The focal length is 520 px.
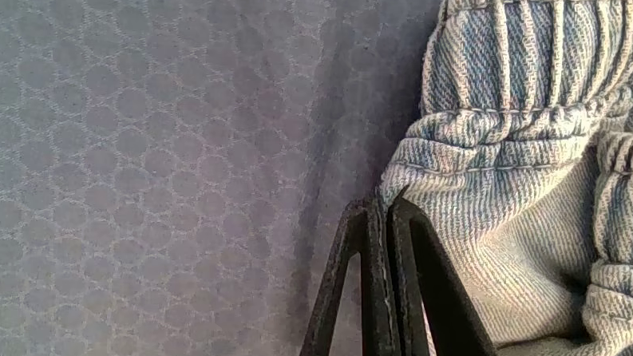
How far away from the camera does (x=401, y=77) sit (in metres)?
0.14

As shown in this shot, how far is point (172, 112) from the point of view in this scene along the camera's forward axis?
11.9 centimetres

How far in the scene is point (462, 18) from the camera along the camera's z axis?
123 mm

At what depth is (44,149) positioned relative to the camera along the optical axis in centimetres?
11.3

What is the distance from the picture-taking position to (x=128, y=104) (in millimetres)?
116

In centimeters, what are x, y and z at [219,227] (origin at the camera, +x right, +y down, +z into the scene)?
(-2.4, 1.2, 12.8)

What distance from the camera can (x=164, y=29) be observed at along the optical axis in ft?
0.38

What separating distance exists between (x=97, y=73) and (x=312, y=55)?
47 mm

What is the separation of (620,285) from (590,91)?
52 millimetres

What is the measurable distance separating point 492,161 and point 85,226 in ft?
0.32

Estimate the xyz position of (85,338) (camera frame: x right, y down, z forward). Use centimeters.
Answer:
(-5.6, 3.9, 12.4)

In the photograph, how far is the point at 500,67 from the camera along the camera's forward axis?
0.402 ft

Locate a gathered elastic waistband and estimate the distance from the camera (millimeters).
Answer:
(544, 69), 124 millimeters

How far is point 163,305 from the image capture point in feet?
0.42

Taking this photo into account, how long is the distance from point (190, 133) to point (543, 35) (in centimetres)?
8.5
